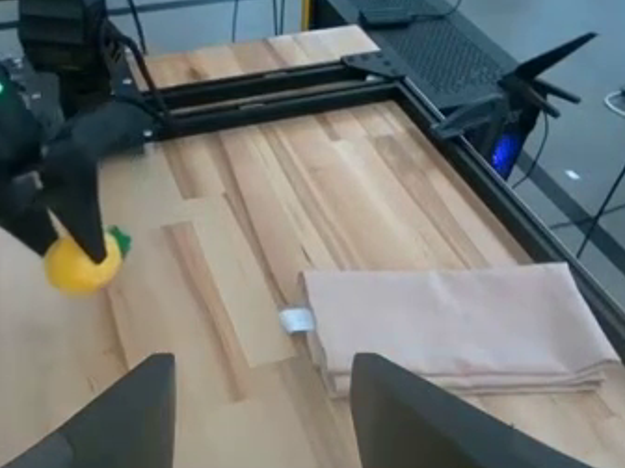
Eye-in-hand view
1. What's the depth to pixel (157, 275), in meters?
Around 0.528m
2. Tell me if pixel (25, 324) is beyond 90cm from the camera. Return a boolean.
False
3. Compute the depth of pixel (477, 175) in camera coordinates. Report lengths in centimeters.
Around 66.7cm
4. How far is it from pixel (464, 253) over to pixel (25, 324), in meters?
Around 0.405m
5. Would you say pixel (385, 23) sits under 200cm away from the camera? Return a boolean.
True
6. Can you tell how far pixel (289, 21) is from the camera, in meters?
Around 1.343m
